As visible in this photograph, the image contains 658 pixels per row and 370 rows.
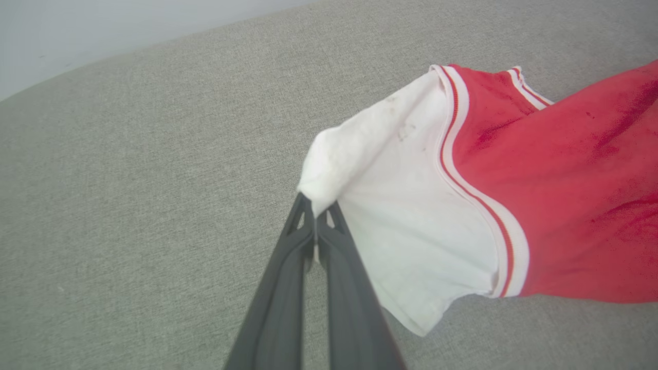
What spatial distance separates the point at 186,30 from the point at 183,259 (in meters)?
0.45

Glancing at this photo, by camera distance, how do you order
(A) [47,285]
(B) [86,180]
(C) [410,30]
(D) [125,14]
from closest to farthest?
(A) [47,285]
(B) [86,180]
(C) [410,30]
(D) [125,14]

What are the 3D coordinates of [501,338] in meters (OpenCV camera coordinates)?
(0.112, 0.105, 0.158)

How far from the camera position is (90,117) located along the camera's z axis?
0.811ft

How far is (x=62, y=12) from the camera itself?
36.9cm

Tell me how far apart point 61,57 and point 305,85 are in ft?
1.64

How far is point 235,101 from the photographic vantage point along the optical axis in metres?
0.24

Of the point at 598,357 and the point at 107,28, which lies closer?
the point at 598,357

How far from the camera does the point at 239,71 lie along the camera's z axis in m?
0.26

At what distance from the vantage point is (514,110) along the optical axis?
207 millimetres

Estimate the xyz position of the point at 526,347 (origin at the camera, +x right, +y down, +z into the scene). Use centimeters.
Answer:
(12.9, 11.1, 15.6)

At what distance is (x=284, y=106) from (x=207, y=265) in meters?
0.15

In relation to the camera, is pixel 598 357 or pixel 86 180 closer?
pixel 598 357

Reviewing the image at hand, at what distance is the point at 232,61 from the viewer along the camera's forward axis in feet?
0.88

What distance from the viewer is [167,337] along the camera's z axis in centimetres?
16.0

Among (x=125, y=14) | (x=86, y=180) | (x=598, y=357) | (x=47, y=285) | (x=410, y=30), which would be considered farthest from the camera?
(x=125, y=14)

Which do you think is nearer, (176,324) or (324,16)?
(176,324)

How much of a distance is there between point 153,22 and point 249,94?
34.5cm

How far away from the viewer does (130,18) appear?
1.335ft

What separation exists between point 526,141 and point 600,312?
0.13 m

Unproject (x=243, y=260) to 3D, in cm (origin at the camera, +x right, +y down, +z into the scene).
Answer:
(-5.9, 5.8, 17.6)

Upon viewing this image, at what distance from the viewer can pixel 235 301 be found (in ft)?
0.55

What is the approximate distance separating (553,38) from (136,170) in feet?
1.43
